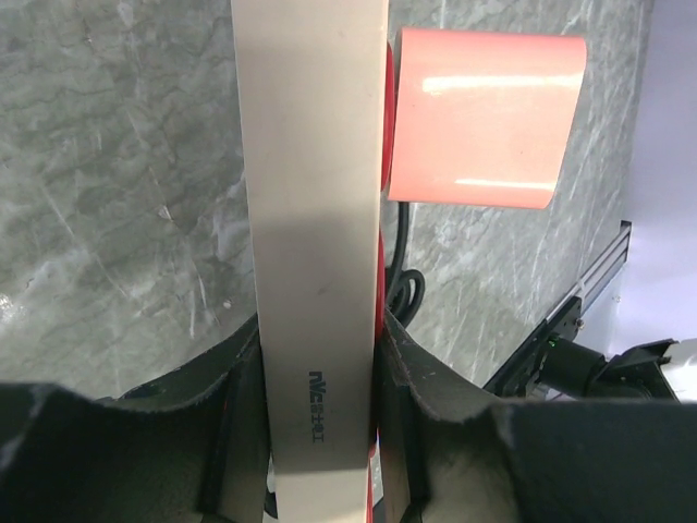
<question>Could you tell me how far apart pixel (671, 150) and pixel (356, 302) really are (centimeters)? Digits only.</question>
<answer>66.0</answer>
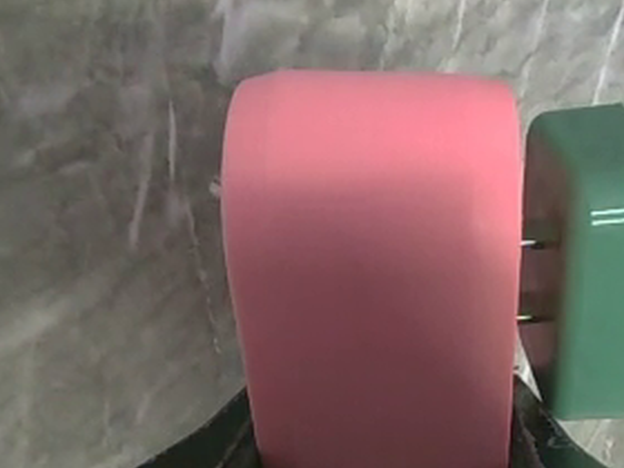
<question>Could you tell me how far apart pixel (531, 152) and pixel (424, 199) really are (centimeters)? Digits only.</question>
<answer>3.6</answer>
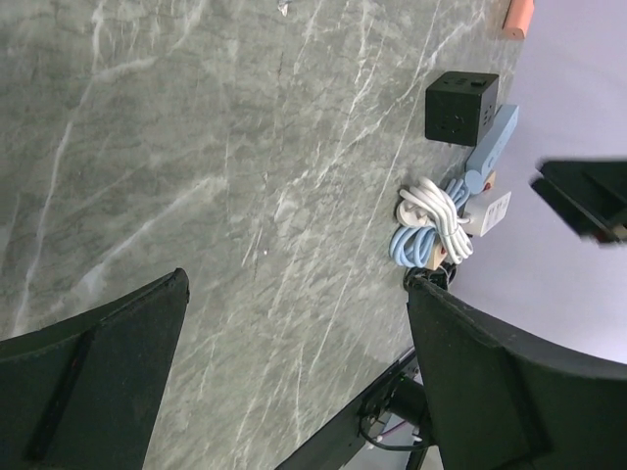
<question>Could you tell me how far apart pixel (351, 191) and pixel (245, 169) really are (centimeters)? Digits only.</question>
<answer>13.4</answer>
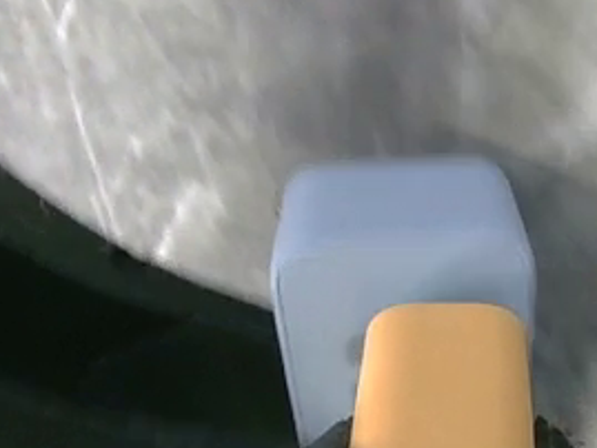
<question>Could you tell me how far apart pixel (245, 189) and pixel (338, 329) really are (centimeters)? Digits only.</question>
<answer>11.3</answer>
